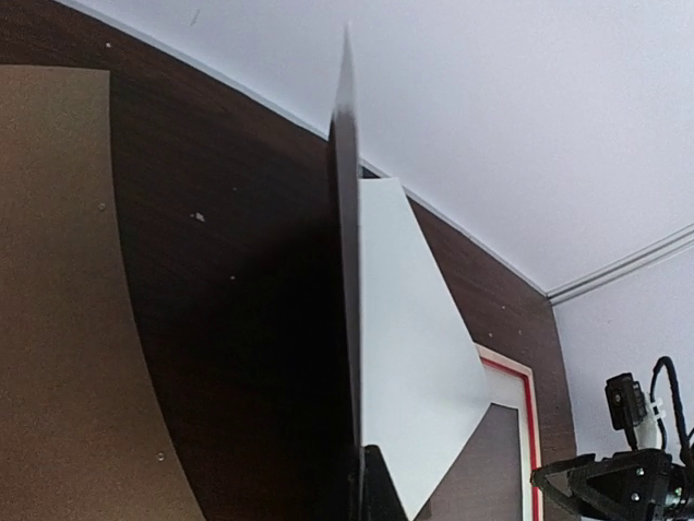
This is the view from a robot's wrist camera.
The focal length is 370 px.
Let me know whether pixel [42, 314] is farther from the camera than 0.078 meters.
Yes.
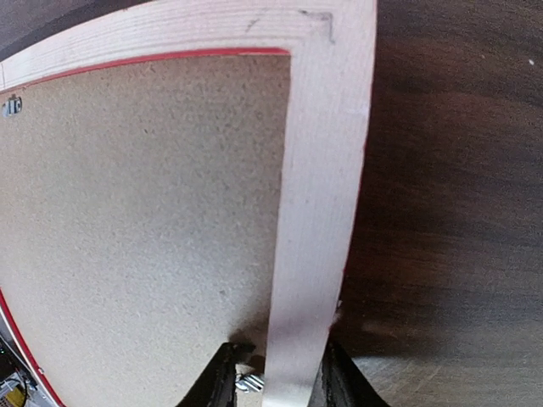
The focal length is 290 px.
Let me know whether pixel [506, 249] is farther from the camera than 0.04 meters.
Yes.
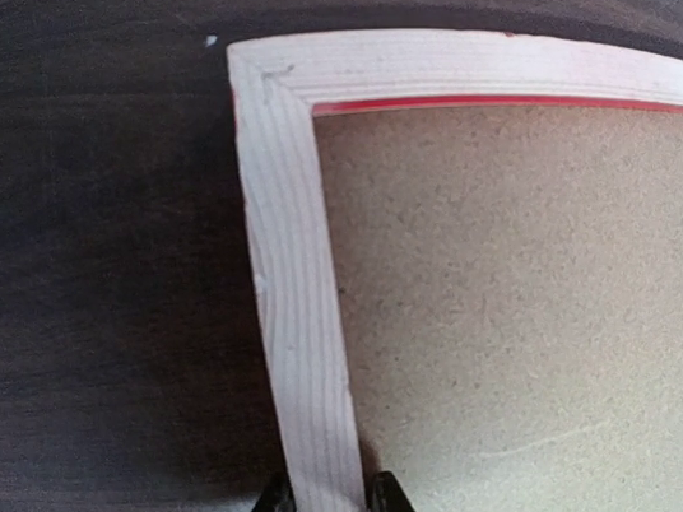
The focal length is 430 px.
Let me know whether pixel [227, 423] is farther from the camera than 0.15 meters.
No.
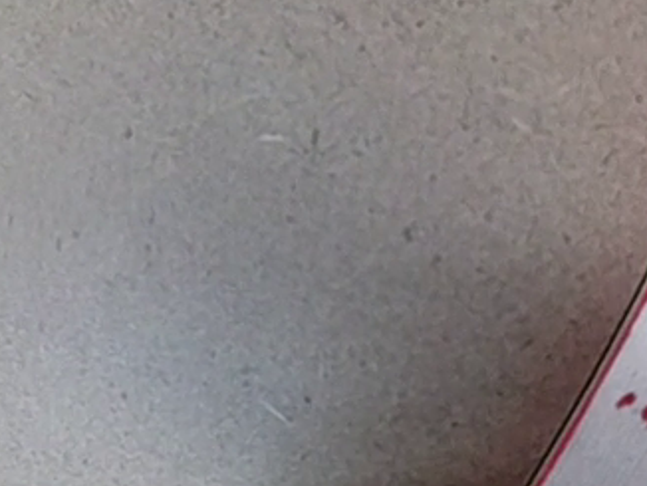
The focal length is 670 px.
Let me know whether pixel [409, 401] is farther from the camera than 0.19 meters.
No.
